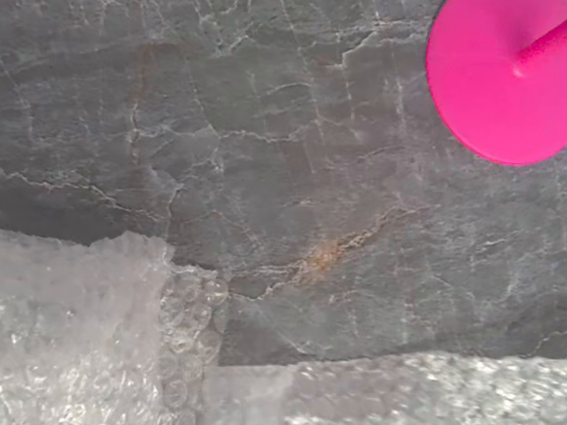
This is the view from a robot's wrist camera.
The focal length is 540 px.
The image puts pixel column 155, row 175 at a depth of 20.3 cm.
Seen from the camera, pixel column 160, row 21 lies at a depth of 21.2 cm.
From the camera's viewpoint, the farther of pixel column 176, row 333 and pixel column 467, row 328 is pixel column 467, row 328.
Between pixel column 11, row 194 and pixel column 229, row 28, the one more in the foreground is pixel column 11, row 194.
In this image, the depth of pixel column 146, row 54 is roughly 20.9 cm.
